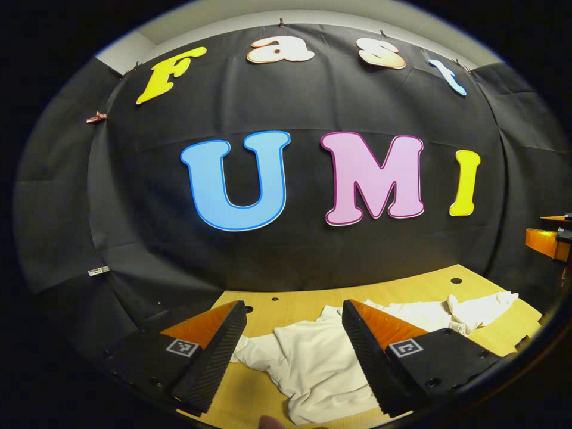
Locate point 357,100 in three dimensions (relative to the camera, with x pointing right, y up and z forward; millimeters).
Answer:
(214, 401, 463)

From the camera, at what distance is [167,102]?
46.4 centimetres

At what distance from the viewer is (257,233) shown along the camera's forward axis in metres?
0.601

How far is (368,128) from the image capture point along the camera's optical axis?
0.480 metres

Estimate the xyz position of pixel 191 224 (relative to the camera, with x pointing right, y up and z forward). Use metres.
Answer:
(-0.323, -0.039, 0.595)

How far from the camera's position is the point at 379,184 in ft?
1.699

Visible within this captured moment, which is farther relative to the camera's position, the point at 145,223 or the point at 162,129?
the point at 145,223

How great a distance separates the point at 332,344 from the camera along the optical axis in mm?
387

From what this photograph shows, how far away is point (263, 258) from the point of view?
64.7 cm

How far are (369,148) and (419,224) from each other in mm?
356

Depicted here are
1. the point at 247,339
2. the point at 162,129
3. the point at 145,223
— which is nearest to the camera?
the point at 247,339

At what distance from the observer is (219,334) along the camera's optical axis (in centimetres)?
8.8

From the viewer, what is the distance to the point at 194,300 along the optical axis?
705mm

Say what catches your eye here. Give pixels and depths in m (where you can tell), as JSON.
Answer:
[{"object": "table", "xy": [296, 301], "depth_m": 0.653}, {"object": "white garment", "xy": [320, 363]}]

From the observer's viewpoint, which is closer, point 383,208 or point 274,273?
point 383,208

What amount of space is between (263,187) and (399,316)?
600 millimetres

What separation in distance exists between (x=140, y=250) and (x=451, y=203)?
1.241m

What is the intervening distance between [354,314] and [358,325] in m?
0.016
